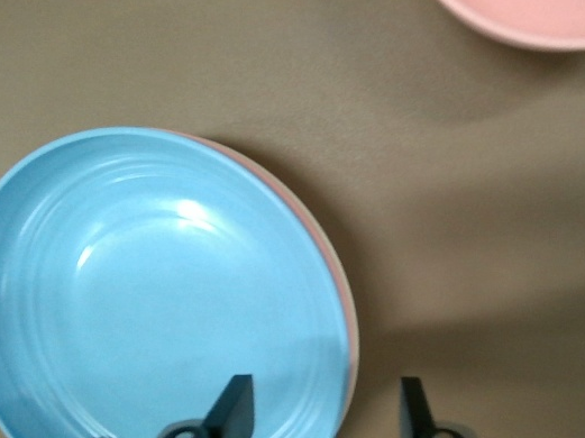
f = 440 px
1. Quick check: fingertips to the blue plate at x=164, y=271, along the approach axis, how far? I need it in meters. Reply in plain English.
In the gripper's forward direction, the gap from the tips to the blue plate at x=164, y=271 measures 0.070 meters.
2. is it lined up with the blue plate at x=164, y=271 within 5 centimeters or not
No
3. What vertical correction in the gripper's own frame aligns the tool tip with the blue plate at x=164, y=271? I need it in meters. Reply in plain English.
In the gripper's frame, the vertical correction needed to align with the blue plate at x=164, y=271 is 0.037 meters up.
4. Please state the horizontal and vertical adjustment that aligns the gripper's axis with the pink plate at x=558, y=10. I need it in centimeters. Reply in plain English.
The alignment correction needed for the pink plate at x=558, y=10 in the end effector's frame is 9.1 centimeters right and 15.0 centimeters up.
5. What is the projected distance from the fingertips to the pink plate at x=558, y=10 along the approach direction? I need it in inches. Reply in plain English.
Ignoring sideways offset, the pink plate at x=558, y=10 is ahead of the fingertips along the gripper's axis by 0.9 inches.
